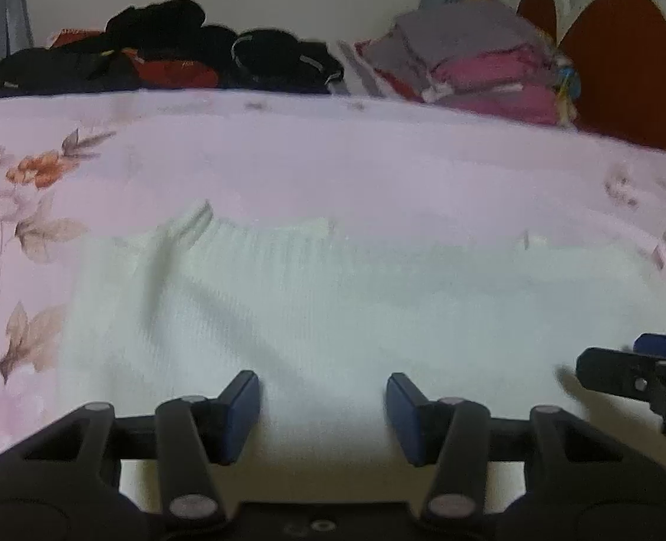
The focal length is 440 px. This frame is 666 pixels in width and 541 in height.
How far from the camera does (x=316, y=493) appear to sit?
0.154 m

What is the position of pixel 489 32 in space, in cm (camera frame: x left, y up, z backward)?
(-52.6, 79.8, -125.0)

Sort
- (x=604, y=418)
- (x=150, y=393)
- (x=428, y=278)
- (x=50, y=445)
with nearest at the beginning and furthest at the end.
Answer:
(x=50, y=445), (x=150, y=393), (x=604, y=418), (x=428, y=278)

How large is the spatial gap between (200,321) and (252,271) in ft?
0.144

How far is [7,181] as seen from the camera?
0.253m

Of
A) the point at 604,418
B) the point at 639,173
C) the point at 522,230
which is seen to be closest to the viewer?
the point at 604,418

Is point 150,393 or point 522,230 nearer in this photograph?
point 150,393

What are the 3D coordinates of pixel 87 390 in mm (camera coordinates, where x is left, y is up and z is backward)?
(107, -52, -165)

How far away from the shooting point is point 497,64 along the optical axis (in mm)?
1181

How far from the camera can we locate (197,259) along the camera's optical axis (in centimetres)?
23.4

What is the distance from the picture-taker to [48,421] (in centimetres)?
15.0

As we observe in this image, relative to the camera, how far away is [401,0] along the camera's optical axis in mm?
1607

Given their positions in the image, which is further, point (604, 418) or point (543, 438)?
point (604, 418)

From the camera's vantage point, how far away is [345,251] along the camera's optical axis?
26.0 centimetres

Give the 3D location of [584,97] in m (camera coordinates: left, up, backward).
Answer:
(-0.898, 0.621, -1.291)

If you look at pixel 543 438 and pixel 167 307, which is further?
pixel 167 307

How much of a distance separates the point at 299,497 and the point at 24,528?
4.83 inches

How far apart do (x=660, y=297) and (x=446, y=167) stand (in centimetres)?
21.4

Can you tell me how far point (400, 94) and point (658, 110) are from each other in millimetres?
826

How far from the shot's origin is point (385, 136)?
378 millimetres

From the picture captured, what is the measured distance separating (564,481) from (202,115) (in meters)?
0.378

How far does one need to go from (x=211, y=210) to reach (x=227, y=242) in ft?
0.101

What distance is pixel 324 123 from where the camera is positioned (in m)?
0.383
